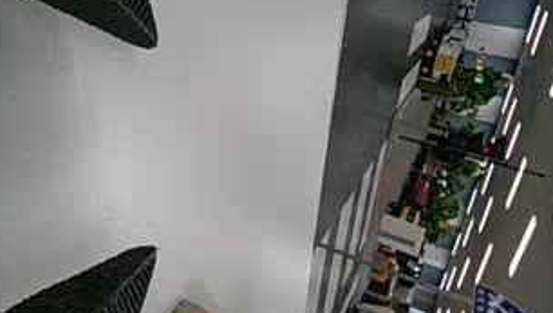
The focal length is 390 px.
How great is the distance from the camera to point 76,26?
17.6cm

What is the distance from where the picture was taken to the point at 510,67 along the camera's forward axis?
9.968 m

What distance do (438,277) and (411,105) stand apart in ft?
19.194

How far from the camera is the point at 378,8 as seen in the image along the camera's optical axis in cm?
367.0

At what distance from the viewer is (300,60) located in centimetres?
40.1

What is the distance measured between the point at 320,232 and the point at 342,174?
66.1 centimetres

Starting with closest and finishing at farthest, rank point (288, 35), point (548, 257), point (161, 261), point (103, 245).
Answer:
point (103, 245)
point (161, 261)
point (288, 35)
point (548, 257)

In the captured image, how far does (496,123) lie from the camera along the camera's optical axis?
392.05 inches

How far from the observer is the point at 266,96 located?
14.00 inches

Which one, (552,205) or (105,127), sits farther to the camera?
(552,205)

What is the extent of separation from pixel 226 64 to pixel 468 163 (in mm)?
10847

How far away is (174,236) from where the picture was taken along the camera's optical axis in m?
0.290

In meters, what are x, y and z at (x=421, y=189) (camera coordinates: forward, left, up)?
(10.179, -3.896, -0.873)

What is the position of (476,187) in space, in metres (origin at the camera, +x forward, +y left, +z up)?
(10.243, -5.460, -0.846)

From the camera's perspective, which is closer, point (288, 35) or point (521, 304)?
point (288, 35)

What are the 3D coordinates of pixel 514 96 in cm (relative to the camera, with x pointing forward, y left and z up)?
(972.1, -627.2, 157.3)

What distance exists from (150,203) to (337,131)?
11.066 ft

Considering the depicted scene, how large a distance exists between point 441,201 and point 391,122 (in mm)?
4905

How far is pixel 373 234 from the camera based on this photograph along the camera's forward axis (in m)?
7.395

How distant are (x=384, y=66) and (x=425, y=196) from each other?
6555 millimetres

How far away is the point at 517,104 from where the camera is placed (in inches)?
371.00

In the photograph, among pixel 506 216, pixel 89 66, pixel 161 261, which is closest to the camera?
pixel 89 66
